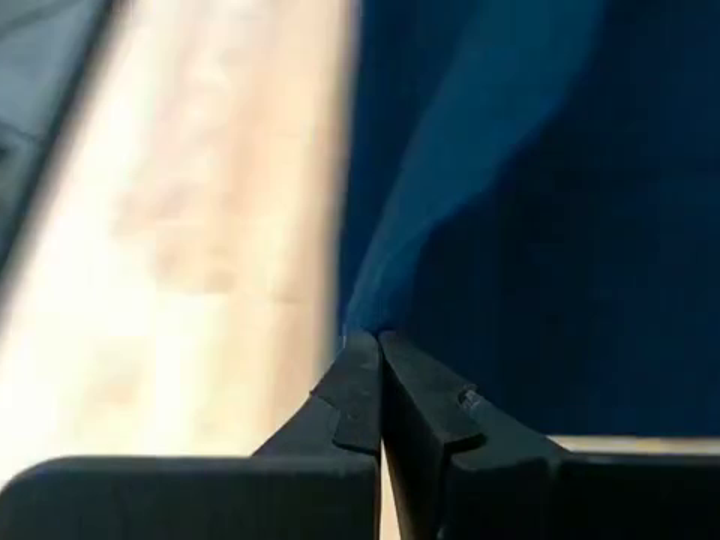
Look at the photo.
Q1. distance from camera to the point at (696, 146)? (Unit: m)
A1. ~0.235 meters

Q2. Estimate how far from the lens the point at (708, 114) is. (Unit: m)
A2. ~0.239 meters

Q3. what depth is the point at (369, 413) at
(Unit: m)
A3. ~0.067 meters

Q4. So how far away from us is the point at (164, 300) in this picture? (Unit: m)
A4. ~0.331 meters

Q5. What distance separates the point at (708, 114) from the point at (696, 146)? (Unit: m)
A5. ~0.018 meters

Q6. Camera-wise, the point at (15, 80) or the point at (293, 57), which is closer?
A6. the point at (293, 57)

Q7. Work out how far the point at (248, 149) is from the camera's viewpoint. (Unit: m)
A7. ~0.360 meters

